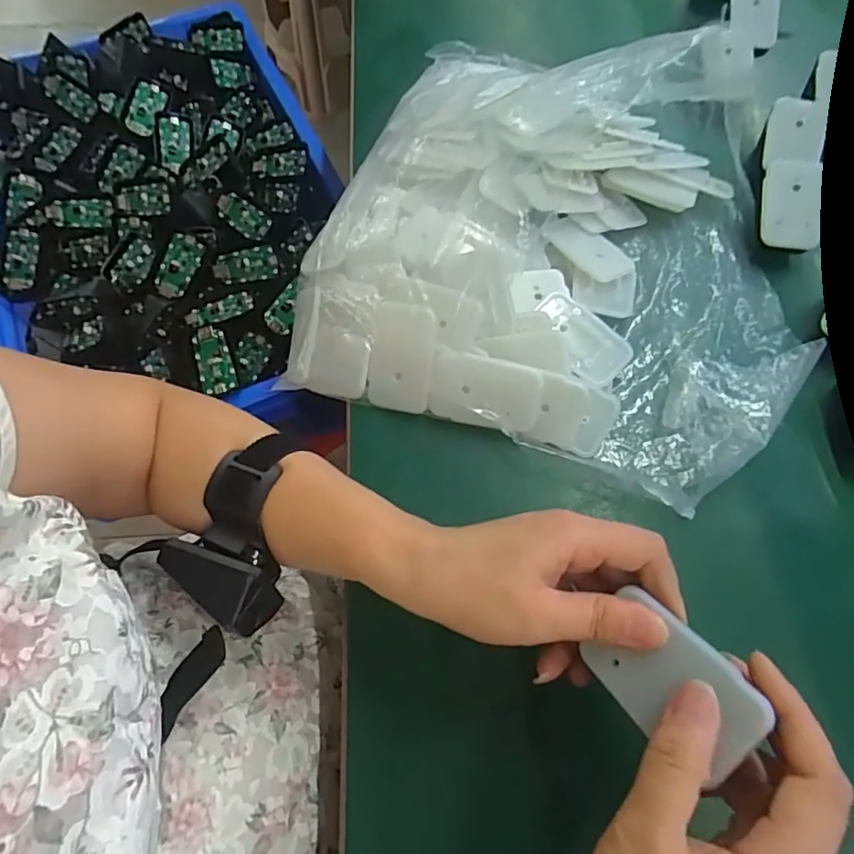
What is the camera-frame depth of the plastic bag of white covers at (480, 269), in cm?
38.5
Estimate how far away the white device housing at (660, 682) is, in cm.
21.4
